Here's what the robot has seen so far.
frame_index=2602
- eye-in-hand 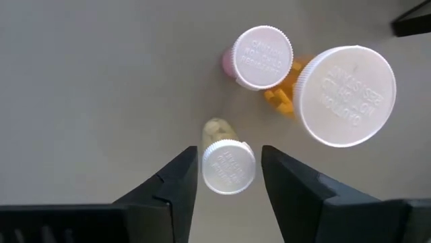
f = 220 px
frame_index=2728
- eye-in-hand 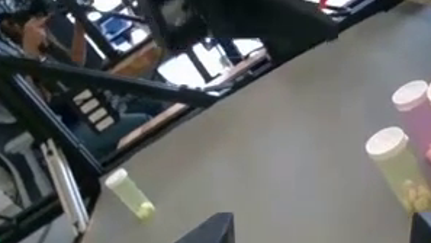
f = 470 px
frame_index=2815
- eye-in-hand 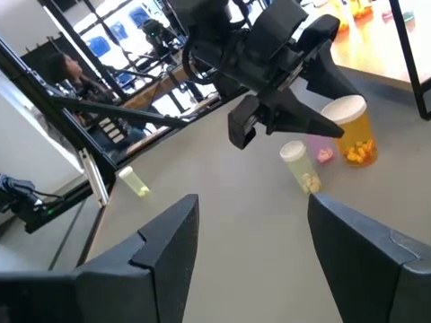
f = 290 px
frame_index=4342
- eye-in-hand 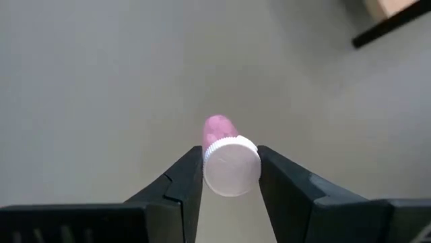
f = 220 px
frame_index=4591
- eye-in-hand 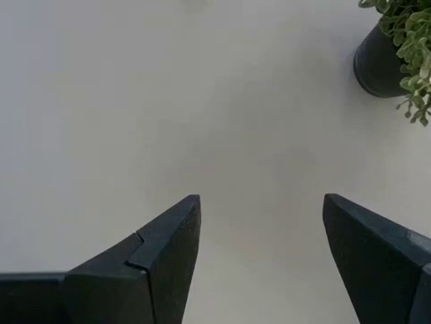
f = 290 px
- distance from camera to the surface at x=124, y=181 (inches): 10
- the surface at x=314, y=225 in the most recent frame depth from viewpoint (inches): 11
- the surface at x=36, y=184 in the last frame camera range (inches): 10
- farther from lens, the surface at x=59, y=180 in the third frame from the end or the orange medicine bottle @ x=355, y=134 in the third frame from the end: surface at x=59, y=180 in the third frame from the end
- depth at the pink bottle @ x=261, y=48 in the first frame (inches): 4
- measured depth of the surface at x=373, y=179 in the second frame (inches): 14
